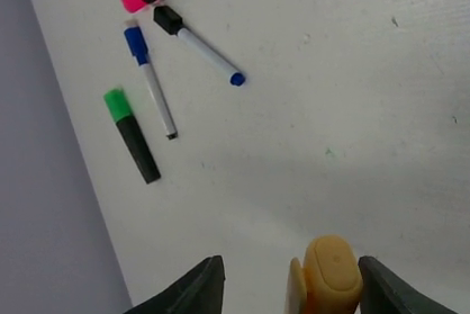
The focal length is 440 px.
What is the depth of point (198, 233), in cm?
44.4
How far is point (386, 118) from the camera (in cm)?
22.8
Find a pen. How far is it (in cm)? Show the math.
Position in the image: (134, 36)
Opposite edges: (128, 22), (175, 136)
Apparent size = √((175 - 128)² + (136 - 22)²) = 123 px
True size ≈ 11.2 cm
Depth = focal length × true size / apparent size = 440 × 11.2 / 123 = 40.1 cm
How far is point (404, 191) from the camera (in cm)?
23.5
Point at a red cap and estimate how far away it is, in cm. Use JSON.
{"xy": [132, 0], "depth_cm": 35.5}
